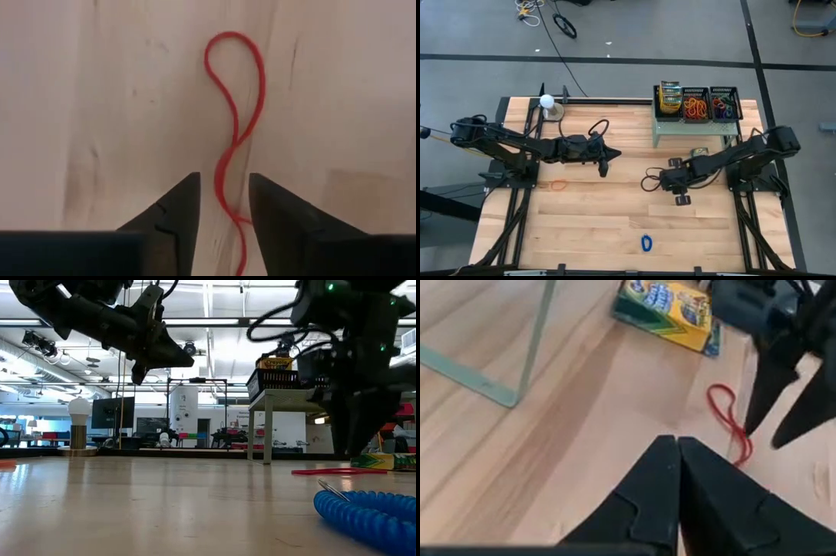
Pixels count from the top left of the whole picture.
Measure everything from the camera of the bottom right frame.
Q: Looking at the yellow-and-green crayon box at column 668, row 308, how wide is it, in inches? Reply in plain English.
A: The yellow-and-green crayon box at column 668, row 308 is approximately 3.9 in in width.
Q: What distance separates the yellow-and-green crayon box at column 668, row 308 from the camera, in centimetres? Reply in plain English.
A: The distance from the camera to the yellow-and-green crayon box at column 668, row 308 is 46.2 cm.
